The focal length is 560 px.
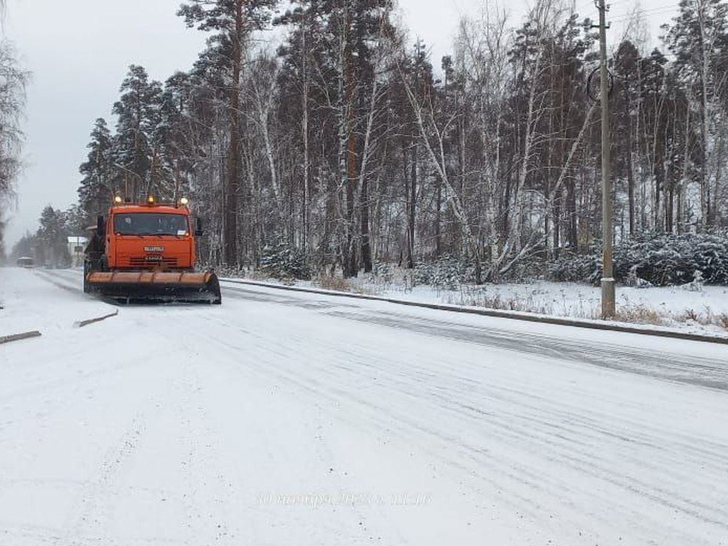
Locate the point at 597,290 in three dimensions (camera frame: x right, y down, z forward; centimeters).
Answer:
(886, 67, 2148)

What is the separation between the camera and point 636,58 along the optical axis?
35.2 m

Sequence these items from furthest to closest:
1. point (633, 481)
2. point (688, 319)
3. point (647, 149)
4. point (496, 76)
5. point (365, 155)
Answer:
1. point (647, 149)
2. point (365, 155)
3. point (496, 76)
4. point (688, 319)
5. point (633, 481)

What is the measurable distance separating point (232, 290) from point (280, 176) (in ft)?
58.1

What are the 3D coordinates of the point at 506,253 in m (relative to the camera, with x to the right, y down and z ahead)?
(5.94, -0.81, 23.56)

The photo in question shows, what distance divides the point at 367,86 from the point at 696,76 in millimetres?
19785

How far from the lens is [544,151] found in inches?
1104

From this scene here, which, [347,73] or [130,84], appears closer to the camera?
[347,73]

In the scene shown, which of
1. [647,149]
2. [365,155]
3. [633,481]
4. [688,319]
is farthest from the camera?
[647,149]

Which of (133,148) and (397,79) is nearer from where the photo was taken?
(397,79)

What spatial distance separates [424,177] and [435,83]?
7447 mm

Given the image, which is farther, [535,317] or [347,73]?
[347,73]

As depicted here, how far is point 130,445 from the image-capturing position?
4.10 meters

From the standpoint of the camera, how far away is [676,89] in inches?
1478

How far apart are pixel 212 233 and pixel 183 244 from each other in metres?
28.0

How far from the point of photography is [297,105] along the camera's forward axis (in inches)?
1185

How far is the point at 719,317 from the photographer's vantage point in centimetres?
1173

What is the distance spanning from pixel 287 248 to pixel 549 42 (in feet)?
49.2

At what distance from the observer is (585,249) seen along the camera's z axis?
28691mm

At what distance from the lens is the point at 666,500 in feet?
10.7

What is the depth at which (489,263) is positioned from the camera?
2379 centimetres

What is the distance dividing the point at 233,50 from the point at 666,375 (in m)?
29.8

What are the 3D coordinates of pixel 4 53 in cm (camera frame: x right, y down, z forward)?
(-1473, -899, 2221)
